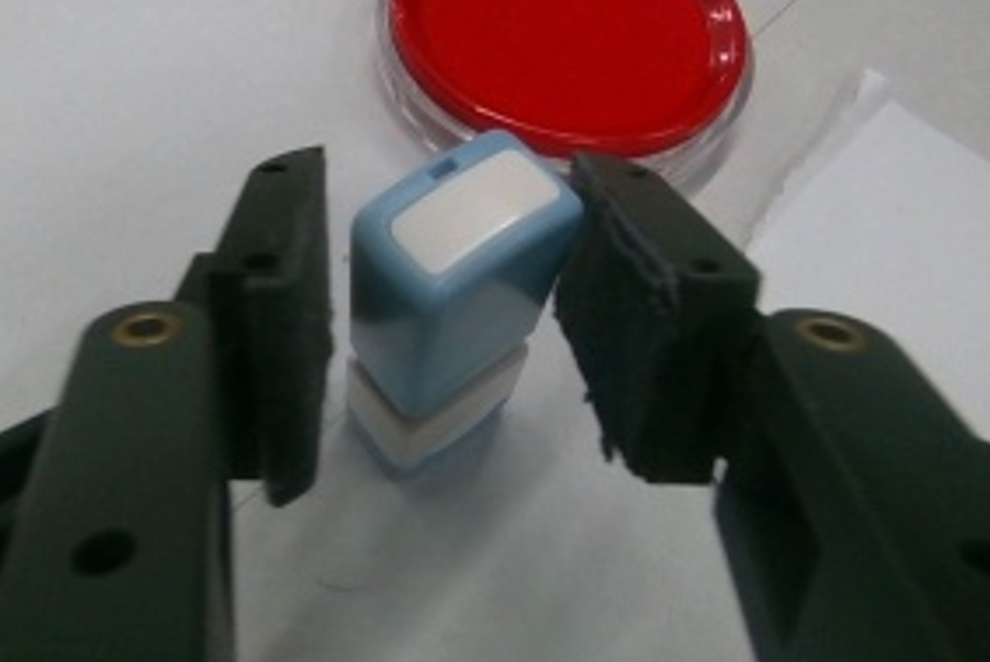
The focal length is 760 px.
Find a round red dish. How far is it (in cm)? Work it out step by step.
Position in the image: (568, 22)
Edges: (390, 28), (743, 28)
Apparent size = 743 - 390 = 353 px
Actual size: about 7.5 cm
Distance from the camera = focal length * actual size / apparent size = 760 * 7.5 / 353 = 16.1 cm
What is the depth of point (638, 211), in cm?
8.5
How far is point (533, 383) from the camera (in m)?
0.132
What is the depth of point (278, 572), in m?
0.113
